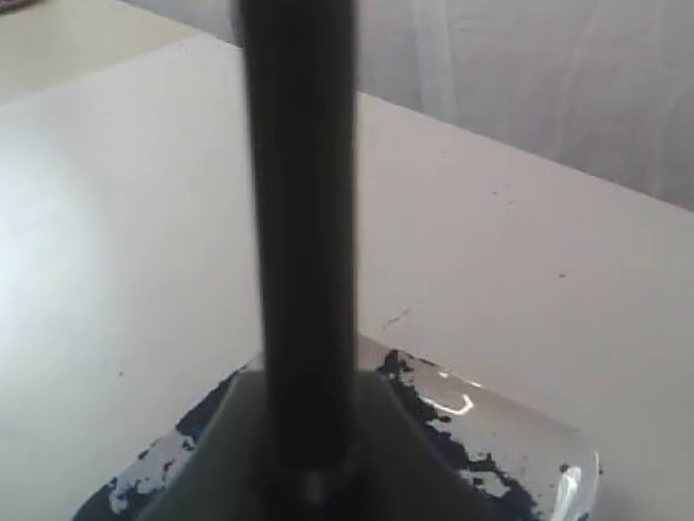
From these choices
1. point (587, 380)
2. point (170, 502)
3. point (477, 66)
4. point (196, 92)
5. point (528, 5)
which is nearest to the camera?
point (170, 502)

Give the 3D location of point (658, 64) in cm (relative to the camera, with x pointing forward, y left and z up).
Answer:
(76.2, -28.5, 18.0)

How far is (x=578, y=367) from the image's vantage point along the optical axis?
22.03 inches

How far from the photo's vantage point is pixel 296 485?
0.092 metres

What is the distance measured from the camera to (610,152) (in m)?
0.850

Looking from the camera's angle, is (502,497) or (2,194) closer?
(502,497)

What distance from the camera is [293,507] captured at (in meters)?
0.092

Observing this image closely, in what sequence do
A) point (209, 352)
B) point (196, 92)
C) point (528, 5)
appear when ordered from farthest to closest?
point (196, 92) → point (528, 5) → point (209, 352)

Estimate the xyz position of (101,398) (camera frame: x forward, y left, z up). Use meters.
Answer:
(0.579, 0.176, -0.099)

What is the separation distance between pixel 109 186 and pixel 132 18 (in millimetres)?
642

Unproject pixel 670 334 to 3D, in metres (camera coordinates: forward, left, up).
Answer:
(0.579, -0.221, -0.050)

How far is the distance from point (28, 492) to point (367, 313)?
26.9 cm

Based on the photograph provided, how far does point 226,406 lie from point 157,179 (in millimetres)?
780

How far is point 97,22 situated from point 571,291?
108.5 cm

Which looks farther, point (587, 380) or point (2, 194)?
point (2, 194)

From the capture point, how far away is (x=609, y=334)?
0.585 meters

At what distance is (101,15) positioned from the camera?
1.431 meters

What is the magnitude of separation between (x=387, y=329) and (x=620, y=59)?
14.98 inches

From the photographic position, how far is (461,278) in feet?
2.146

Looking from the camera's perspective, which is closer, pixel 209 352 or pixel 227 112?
pixel 209 352

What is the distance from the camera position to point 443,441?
1.653 feet

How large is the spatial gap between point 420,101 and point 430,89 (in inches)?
1.06

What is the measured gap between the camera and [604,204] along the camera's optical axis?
72.5cm
